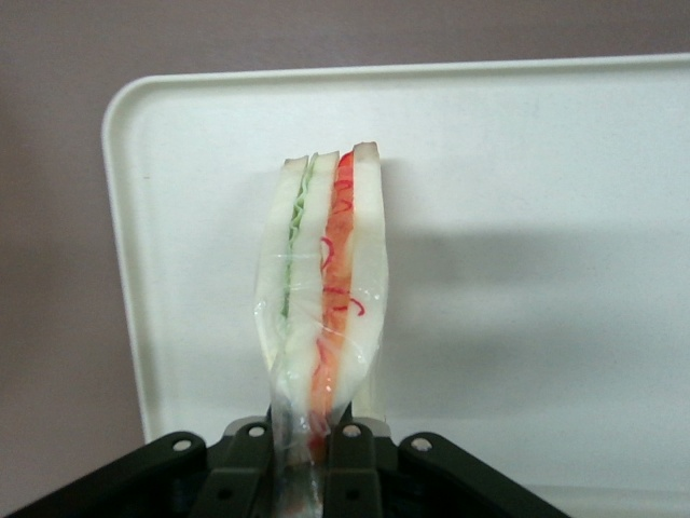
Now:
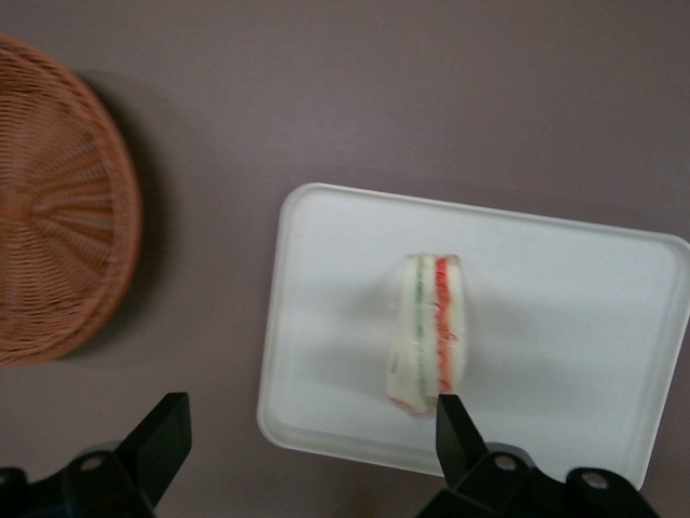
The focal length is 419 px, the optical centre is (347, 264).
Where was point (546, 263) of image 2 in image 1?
[565, 145]
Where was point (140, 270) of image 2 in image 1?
out of view
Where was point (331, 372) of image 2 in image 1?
[246, 385]
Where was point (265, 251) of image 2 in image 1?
[100, 212]
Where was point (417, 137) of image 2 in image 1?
out of view
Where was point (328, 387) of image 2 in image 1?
[246, 408]
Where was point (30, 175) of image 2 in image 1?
out of view
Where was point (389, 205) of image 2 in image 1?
[277, 92]
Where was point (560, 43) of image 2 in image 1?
out of view
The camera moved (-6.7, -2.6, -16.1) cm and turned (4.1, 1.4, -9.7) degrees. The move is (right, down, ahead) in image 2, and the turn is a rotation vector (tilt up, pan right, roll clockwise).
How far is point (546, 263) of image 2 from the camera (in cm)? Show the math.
Same point in image 1: (565, 145)
Lens distortion: small
Corrected for the turn = (565, 145) rotated by (-4.1, -1.4, 9.7) degrees = (563, 214)
Parallax in y = 214 − 263 = -49 px
Pixels from centre = 214 − 264 = -50 px
Depth = (focal length × move down − pixels from centre × move ahead) / parallax = (419 × (-2.6) − (-50) × (-16.1)) / (-49) = (-1089.4 − 805) / (-49) = -1894.4 / (-49) = 38.7 cm
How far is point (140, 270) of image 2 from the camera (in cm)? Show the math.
Same point in image 1: out of view, so can't triangulate
Estimated depth ≈ 41.9 cm
